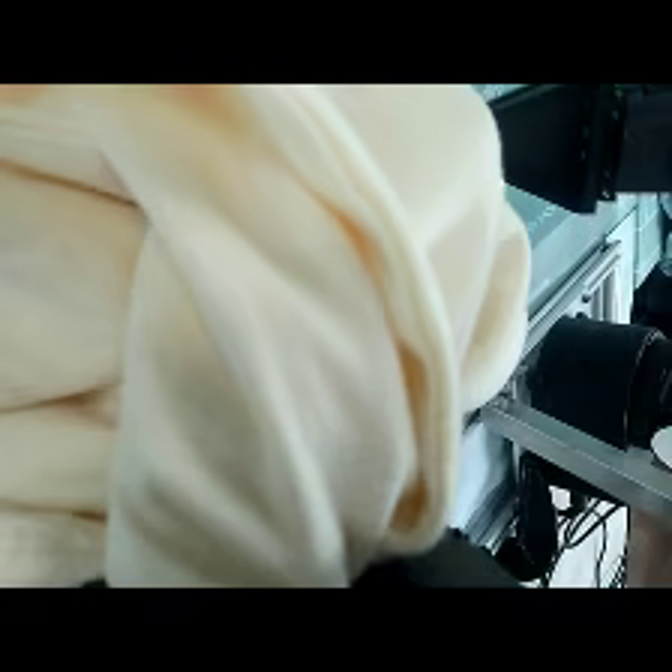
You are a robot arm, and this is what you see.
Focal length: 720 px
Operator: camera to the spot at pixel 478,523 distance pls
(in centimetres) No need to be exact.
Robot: 53 cm
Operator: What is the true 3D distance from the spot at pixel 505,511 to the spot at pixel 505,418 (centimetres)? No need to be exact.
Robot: 9 cm
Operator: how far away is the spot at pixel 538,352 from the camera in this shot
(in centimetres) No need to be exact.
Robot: 55 cm
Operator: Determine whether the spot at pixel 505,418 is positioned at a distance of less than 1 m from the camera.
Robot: Yes
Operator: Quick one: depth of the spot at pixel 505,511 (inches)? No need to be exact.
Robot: 22 in
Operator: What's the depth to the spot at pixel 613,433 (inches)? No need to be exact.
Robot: 20 in
